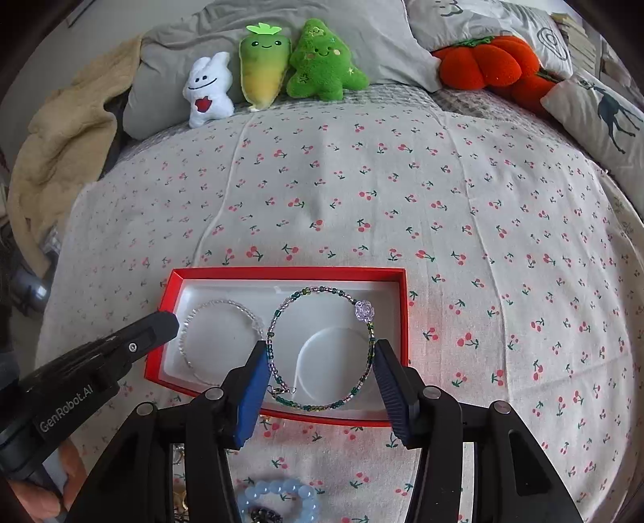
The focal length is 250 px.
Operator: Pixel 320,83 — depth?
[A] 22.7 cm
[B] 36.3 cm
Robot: B
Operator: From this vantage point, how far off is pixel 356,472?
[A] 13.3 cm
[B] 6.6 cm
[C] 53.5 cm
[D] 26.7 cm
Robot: A
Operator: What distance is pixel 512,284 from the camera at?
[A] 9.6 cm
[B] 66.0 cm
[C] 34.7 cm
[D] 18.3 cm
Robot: D
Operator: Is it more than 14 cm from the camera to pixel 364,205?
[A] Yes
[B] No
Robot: A
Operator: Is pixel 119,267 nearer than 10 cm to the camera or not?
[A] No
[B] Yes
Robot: A
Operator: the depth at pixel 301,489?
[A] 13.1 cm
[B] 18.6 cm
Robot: A
